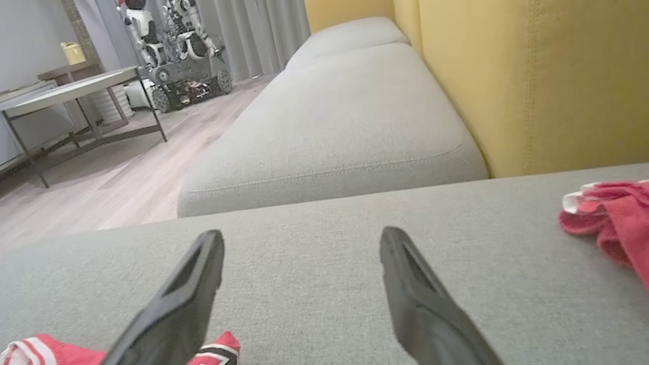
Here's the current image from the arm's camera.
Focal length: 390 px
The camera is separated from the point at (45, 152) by 272 centimeters.
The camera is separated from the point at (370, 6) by 273 centimeters.
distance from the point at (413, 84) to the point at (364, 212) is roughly 60 centimeters
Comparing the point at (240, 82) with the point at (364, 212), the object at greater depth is the point at (240, 82).
